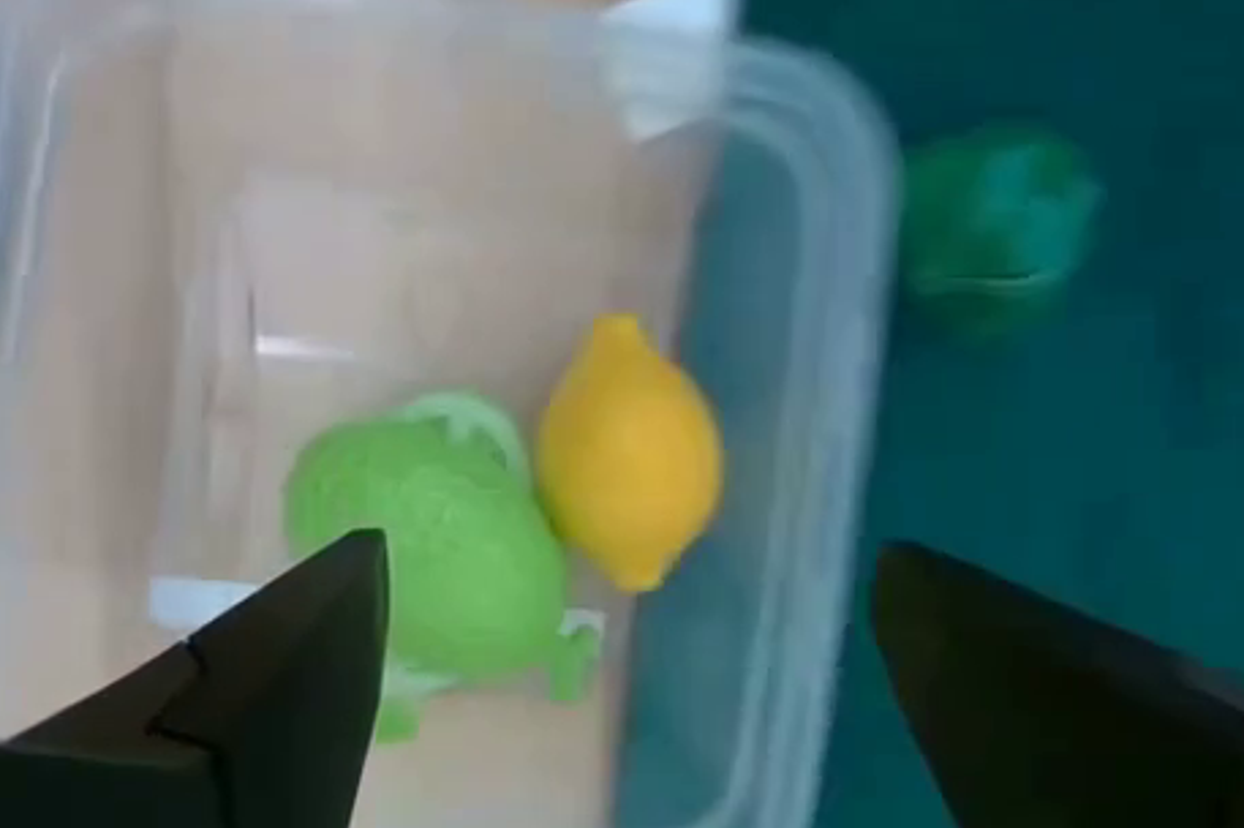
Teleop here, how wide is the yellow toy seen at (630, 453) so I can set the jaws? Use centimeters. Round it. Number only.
5
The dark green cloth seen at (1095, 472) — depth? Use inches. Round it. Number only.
10
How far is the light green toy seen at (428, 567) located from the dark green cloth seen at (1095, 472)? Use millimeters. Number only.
189
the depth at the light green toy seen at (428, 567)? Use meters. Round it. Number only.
0.18
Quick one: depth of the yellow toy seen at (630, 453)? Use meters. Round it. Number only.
0.19
